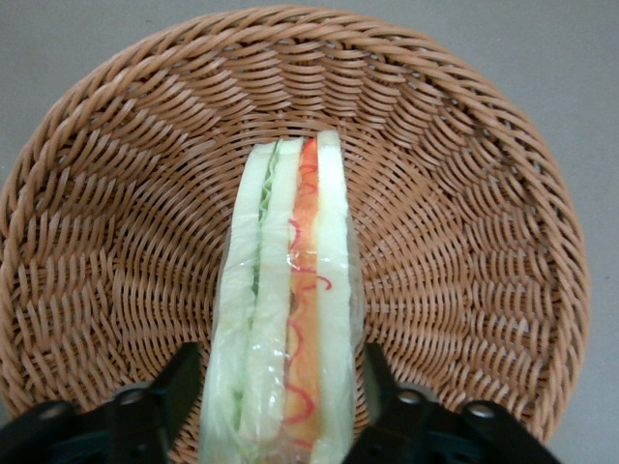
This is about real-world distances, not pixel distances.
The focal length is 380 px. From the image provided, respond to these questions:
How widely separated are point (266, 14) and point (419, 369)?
0.691 ft

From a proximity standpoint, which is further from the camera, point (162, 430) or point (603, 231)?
point (603, 231)

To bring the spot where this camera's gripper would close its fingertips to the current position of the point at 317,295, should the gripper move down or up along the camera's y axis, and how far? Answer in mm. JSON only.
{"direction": "up", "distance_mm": 31}

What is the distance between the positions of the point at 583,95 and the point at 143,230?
0.275m

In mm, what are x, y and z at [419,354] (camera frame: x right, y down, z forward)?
(66, 72, 231)

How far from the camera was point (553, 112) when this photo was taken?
0.227m

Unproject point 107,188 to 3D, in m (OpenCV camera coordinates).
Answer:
(-0.110, -0.027, 0.202)

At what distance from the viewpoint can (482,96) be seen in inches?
6.57

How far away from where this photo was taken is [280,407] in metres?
0.117

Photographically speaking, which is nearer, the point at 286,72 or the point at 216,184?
the point at 286,72

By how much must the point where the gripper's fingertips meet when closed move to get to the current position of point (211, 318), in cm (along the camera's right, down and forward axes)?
(-4.9, -0.3, 6.2)

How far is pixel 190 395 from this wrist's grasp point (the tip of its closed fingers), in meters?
0.041

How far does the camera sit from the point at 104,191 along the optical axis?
0.663ft

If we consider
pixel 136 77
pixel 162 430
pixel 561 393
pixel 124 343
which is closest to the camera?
pixel 162 430

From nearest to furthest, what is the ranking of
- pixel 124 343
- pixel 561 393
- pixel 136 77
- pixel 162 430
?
pixel 162 430, pixel 136 77, pixel 561 393, pixel 124 343

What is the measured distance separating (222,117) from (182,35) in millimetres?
48

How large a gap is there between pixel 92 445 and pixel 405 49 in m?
0.183

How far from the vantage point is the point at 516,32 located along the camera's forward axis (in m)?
0.220

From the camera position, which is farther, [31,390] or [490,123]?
[31,390]

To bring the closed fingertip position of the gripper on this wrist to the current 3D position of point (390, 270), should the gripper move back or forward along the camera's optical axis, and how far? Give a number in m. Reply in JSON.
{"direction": "forward", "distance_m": 0.058}

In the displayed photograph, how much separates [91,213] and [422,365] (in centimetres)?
21.2

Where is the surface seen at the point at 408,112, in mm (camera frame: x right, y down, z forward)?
(49, -63, 190)

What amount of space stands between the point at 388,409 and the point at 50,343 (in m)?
0.186

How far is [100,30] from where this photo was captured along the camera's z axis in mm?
214

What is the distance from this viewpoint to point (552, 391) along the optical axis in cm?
18.8

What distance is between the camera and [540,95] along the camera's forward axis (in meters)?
0.225

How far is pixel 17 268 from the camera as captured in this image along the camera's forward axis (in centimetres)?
18.2
